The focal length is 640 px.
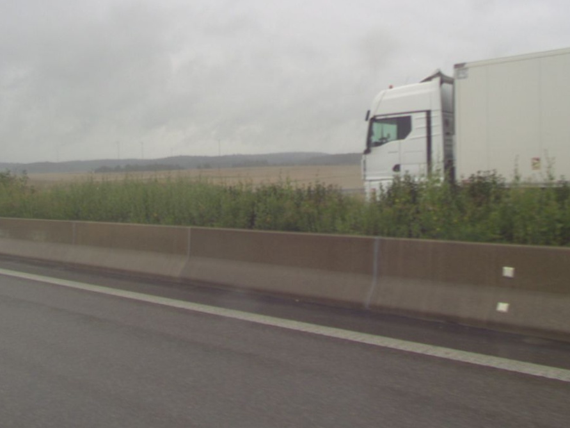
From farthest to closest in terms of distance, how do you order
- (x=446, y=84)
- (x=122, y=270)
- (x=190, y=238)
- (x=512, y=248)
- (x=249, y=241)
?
(x=446, y=84) → (x=122, y=270) → (x=190, y=238) → (x=249, y=241) → (x=512, y=248)

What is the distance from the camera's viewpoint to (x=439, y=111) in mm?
15436

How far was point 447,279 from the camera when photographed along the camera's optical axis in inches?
273

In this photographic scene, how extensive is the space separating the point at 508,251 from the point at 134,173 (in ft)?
28.5

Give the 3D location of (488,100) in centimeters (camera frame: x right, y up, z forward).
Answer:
(471, 254, 1456)

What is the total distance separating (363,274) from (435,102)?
9014 millimetres

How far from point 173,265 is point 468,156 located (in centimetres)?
805

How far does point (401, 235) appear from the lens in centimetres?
771

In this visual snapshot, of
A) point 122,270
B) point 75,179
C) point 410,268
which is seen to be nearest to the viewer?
point 410,268

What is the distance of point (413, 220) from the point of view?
25.6ft

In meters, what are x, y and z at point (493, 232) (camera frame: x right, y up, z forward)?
(2.23, -0.20, 6.80)

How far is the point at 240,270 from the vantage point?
8.98 metres

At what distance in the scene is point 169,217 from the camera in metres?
10.9

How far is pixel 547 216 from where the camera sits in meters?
6.70

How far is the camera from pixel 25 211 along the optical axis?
565 inches

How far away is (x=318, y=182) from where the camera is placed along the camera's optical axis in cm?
938

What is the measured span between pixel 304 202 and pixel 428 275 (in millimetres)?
2815

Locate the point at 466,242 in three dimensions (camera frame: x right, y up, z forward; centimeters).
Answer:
(206, -31, 723)

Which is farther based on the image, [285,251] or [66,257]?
[66,257]

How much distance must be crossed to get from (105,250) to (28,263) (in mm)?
2669

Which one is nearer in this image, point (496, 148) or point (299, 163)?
point (299, 163)

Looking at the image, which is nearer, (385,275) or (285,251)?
(385,275)

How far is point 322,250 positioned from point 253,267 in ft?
4.18
